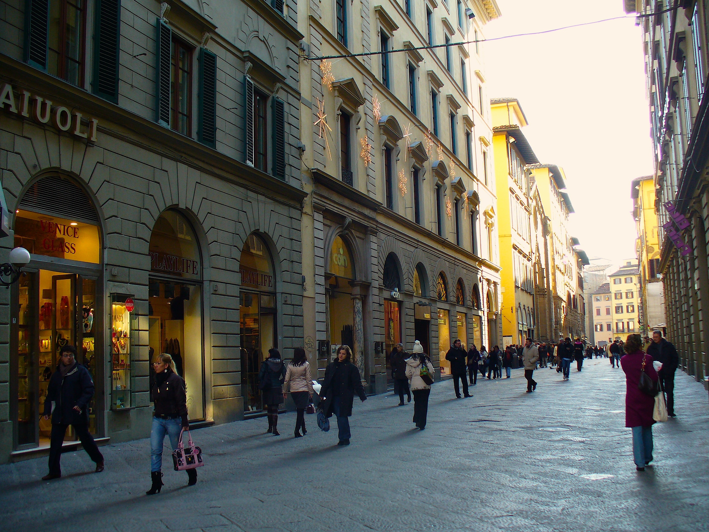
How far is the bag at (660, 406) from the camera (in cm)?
940.0
